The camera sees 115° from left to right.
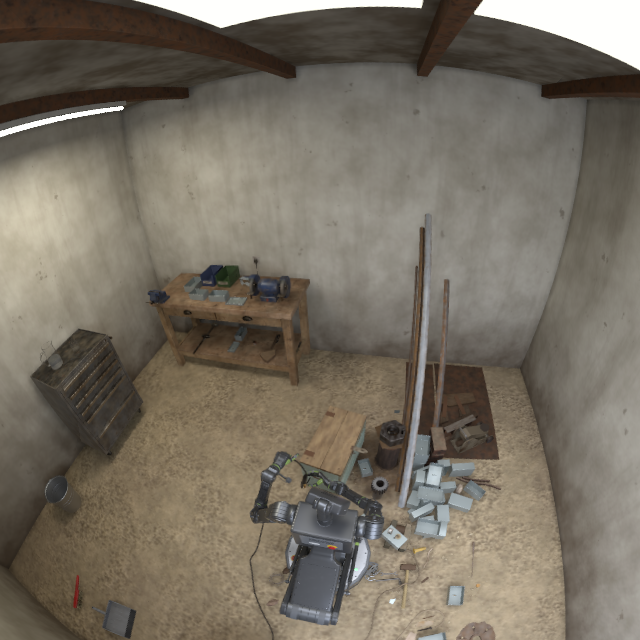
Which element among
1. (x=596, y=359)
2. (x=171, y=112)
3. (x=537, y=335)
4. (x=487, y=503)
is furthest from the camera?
(x=537, y=335)

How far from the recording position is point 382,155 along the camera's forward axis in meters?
2.220

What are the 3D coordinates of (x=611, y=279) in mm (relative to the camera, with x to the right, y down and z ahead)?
(1993, -277, 1516)

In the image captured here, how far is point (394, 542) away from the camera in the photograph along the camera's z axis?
1.659 meters

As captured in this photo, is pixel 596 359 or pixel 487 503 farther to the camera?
pixel 487 503

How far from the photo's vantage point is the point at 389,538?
66.40 inches

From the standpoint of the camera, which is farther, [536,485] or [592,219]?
[536,485]

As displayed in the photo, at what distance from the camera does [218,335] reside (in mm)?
3391

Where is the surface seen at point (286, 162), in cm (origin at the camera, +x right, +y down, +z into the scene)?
(-27.8, -130.7, 241.0)

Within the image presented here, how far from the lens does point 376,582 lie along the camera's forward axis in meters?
1.542

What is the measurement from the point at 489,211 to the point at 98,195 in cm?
351.1

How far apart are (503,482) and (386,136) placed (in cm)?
287.3

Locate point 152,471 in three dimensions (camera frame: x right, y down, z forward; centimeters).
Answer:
(-143.0, 129.3, 224.4)

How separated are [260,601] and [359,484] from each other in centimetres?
114.3

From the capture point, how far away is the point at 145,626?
1.168 m

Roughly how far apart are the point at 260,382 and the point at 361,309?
1.244 metres

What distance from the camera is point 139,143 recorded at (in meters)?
2.497

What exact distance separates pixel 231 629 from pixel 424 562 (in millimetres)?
1341

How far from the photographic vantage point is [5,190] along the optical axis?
1.382 meters

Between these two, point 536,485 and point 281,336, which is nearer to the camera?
point 536,485

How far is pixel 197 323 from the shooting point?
11.747 ft

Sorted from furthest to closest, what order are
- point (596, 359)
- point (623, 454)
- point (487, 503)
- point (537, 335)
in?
point (537, 335) → point (487, 503) → point (596, 359) → point (623, 454)

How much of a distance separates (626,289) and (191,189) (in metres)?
3.621
